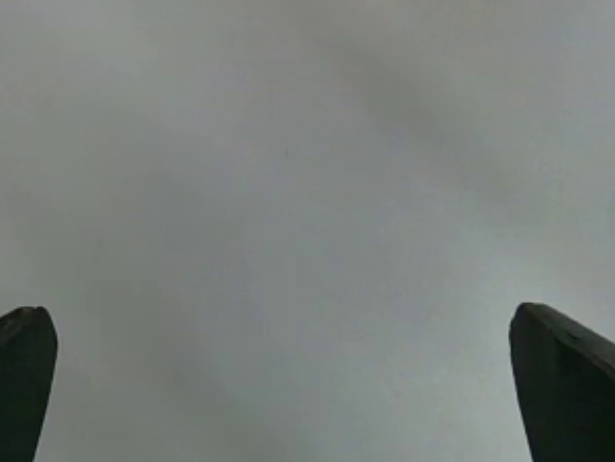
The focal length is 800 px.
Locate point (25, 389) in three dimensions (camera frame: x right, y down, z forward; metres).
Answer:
(-0.048, 0.027, 0.134)

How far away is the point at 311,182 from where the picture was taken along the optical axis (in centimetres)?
32.2

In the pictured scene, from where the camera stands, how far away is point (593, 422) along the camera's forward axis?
0.364 ft

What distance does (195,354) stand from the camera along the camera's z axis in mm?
330

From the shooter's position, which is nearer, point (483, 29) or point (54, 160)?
point (483, 29)

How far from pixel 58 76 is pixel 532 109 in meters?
0.194

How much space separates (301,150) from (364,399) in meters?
0.103

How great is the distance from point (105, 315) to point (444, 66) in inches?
6.77

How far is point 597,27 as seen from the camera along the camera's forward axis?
0.308 m

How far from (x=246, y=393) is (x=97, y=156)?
0.382 feet

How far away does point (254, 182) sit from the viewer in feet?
1.064

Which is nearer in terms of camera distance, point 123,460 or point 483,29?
point 483,29

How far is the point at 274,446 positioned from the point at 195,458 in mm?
34

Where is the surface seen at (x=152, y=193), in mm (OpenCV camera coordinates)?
(-65, -16, 329)

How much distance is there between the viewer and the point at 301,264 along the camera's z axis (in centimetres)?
32.4

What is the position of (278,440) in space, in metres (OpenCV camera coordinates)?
(-0.012, 0.086, 0.327)

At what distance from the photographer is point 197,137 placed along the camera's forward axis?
1.070 ft

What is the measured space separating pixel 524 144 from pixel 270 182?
0.100 meters

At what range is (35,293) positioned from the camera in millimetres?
336

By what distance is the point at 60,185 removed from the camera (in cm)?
33.3
